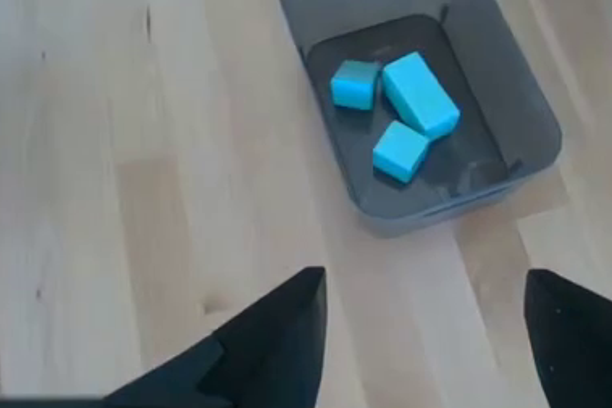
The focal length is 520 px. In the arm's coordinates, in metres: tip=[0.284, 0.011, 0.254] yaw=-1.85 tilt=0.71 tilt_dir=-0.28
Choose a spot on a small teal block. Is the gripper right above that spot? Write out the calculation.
Small teal block: pixel (399, 152)
Going straight down, the gripper lands at: (388, 361)
Error right in the image ≈ 0.008 m
Error up in the image ≈ 0.143 m
Image right, in the arm's axes = (cos(yaw), sin(yaw)) = (cos(-1.85), sin(-1.85)) = (-0.276, -0.961)
Image up, in the arm's axes = (-sin(yaw), cos(yaw)) = (0.961, -0.276)
Move = error right · image right + error up · image up = 0.008 · (-0.276, -0.961) + 0.143 · (0.961, -0.276) = (0.135, -0.047) m
Target = tip + move = (0.284, 0.011) + (0.135, -0.047) = (0.419, -0.036) m
Length of the move = √(0.135² + (-0.047)²) = 0.143 m
Lined up (within 0.02 m)? 0.143 ≥ 0.02, so no
